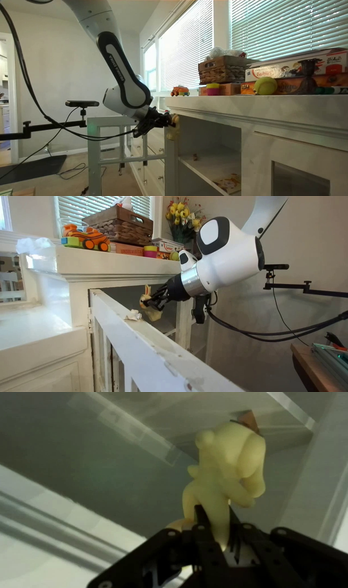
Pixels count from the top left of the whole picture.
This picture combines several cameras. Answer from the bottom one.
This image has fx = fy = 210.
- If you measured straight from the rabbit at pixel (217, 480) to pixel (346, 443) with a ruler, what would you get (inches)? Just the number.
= 8.8
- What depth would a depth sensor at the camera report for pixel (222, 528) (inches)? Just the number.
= 5.5
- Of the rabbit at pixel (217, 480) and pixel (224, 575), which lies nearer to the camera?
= pixel (224, 575)
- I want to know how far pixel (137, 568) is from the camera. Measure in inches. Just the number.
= 3.6
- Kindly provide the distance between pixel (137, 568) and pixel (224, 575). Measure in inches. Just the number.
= 1.5
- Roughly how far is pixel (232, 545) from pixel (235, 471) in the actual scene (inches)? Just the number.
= 1.9
